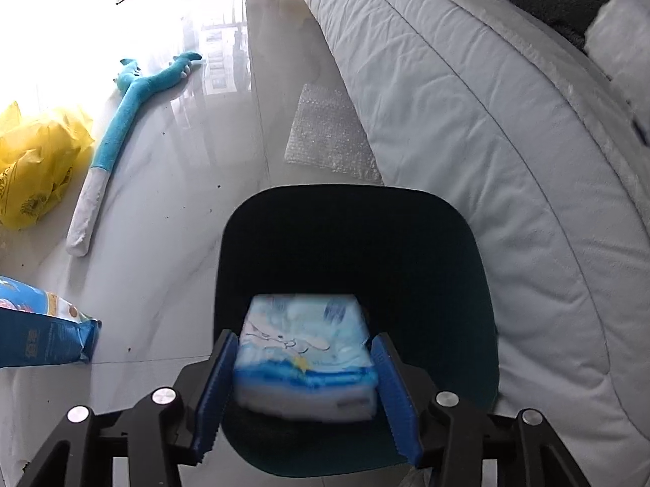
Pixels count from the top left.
> For this image, determine the depth of the long blue-and-white plush toy. Use centimeters. A rough figure will do.
59 cm
> Width of the blue-and-white cartoon-print tissue pack please. Use centimeters. A rough figure will do.
5 cm
> How far into the scene is the blue-and-white cartoon-print tissue pack, counting from the camera? Use centimeters. A rough figure will do.
11 cm
